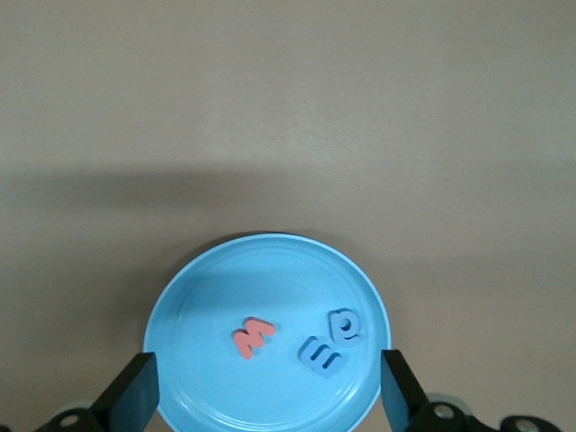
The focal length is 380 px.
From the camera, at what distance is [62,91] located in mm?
286

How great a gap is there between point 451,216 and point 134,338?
28.8 centimetres

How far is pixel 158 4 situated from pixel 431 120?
0.234m

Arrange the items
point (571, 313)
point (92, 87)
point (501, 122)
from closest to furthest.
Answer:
1. point (92, 87)
2. point (501, 122)
3. point (571, 313)

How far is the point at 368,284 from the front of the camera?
298 millimetres

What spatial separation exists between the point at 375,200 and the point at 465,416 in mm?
230

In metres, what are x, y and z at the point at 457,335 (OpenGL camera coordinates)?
(0.156, -0.110, -0.342)

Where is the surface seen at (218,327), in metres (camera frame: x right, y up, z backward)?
(-0.057, -0.092, -0.313)

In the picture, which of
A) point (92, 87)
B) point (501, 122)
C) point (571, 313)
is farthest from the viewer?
point (571, 313)

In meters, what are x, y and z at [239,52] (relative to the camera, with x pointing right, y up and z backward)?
(-0.038, 0.127, -0.295)

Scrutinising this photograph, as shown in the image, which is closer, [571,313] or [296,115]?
[296,115]

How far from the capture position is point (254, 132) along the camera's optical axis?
304 mm

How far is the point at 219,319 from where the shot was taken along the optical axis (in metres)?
0.313

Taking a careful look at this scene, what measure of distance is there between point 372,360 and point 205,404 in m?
0.146

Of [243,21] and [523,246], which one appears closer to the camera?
[243,21]

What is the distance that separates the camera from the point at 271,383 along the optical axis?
12.75 inches

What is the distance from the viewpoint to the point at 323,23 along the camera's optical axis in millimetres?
299

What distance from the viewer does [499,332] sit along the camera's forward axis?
34.6 centimetres

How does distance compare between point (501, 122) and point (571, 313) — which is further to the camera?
point (571, 313)

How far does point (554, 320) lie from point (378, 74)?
283 mm

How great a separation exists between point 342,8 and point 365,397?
1.048 ft

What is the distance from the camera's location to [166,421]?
1.063 feet

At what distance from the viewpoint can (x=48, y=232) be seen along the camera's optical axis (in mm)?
297
